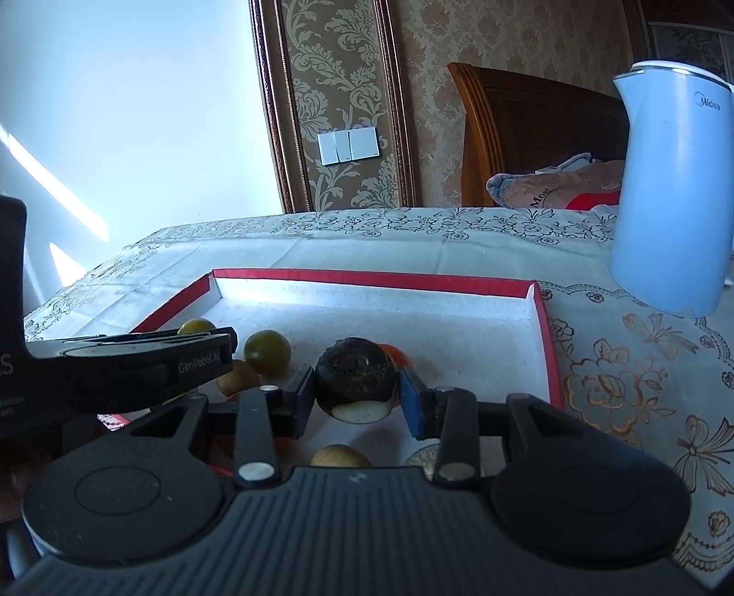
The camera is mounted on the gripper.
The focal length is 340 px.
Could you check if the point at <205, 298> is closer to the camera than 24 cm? No.
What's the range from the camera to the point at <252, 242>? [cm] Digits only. 51.4
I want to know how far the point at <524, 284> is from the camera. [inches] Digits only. 9.4
